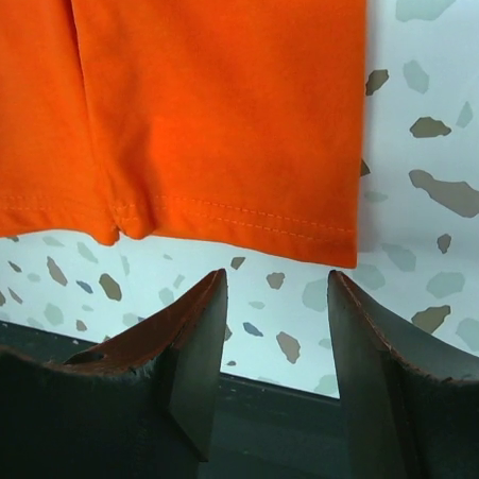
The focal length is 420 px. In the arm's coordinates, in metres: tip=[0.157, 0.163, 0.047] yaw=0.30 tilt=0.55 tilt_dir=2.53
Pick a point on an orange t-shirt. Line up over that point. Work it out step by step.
Orange t-shirt: pixel (136, 102)
Where the gripper would land: (301, 245)
Error right in the image ≈ -0.072 m
Error up in the image ≈ 0.055 m
Image right, in the arm's axes = (cos(yaw), sin(yaw)) = (cos(0.30), sin(0.30)) = (0.955, 0.296)
Image up, in the arm's axes = (-sin(yaw), cos(yaw)) = (-0.296, 0.955)
Move = error right × image right + error up × image up = -0.072 × (0.955, 0.296) + 0.055 × (-0.296, 0.955) = (-0.085, 0.031) m
Goal = tip + move = (0.157, 0.163) + (-0.085, 0.031) = (0.072, 0.194) m
Distance to move = √((-0.085)² + 0.031²) = 0.090 m
Lined up to begin with (within 0.02 m)? 0.090 ≥ 0.02, so no
